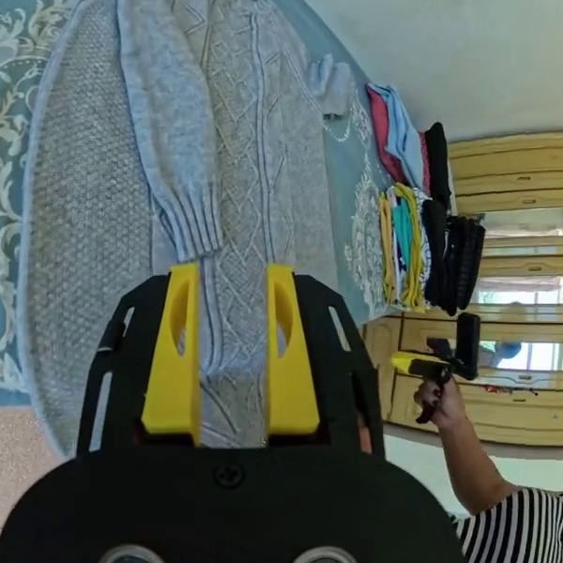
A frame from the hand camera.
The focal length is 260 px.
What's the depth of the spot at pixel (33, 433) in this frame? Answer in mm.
119 mm.
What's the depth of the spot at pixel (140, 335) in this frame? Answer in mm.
77 mm.
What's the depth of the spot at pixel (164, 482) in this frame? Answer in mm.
42 mm.
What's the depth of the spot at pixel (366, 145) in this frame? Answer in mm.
660 mm.
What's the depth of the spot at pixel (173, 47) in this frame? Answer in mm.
194 mm.
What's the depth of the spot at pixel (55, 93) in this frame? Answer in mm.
116 mm.
